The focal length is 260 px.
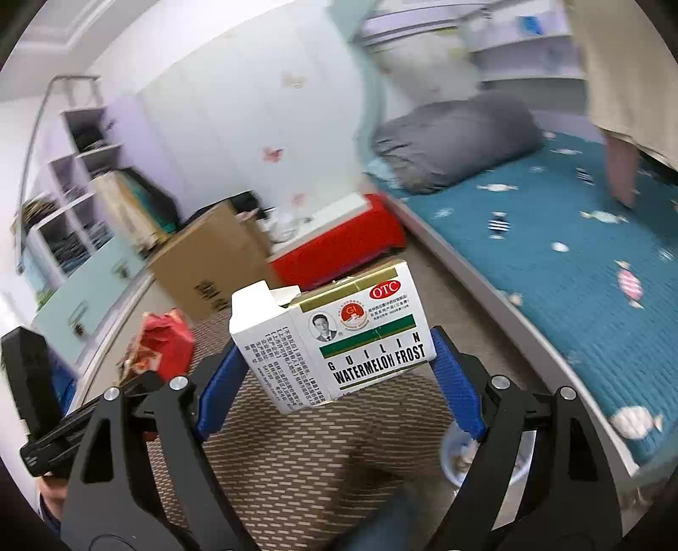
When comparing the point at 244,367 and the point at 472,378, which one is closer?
the point at 472,378

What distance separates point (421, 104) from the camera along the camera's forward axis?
1.515 meters

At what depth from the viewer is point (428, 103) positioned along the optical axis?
1514 millimetres

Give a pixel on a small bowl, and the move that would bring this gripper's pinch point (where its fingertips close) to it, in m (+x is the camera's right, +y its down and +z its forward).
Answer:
(456, 460), offset (0.349, 0.569, 0.430)

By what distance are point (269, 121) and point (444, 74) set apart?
1282 mm

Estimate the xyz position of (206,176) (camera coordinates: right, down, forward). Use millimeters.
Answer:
(-908, -572, 1530)

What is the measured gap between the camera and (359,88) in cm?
142.4

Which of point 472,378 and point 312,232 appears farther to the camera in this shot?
point 312,232

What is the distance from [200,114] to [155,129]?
362mm

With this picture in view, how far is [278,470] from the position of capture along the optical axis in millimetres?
204

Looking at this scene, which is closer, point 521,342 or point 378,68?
point 521,342

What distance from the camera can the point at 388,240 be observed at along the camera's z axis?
1578 mm

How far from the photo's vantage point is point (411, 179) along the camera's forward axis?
1.130m

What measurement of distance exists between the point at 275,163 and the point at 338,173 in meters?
0.431

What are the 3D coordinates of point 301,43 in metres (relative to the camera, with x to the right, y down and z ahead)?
(-0.250, -1.384, 1.218)

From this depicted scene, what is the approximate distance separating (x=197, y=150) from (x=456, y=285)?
1.769m

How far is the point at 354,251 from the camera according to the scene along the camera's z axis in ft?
5.156

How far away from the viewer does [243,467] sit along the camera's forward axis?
0.217 m
